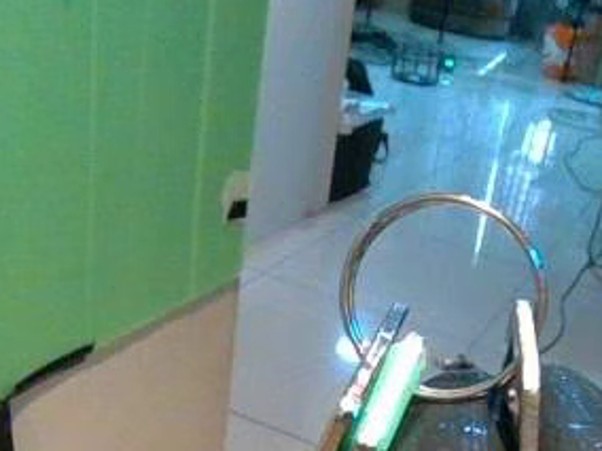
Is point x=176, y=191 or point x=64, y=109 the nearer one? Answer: The nearer one is point x=64, y=109.
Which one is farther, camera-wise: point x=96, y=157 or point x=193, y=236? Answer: That would be point x=193, y=236.
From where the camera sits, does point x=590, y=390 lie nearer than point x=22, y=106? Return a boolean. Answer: true
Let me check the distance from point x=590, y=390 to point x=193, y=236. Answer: Around 22.8 in, point to point.
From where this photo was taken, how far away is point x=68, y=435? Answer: Looks like 22.9 in.
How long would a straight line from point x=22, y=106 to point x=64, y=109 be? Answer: Roughly 1.2 in.
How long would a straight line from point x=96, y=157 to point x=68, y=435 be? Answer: About 7.5 in.
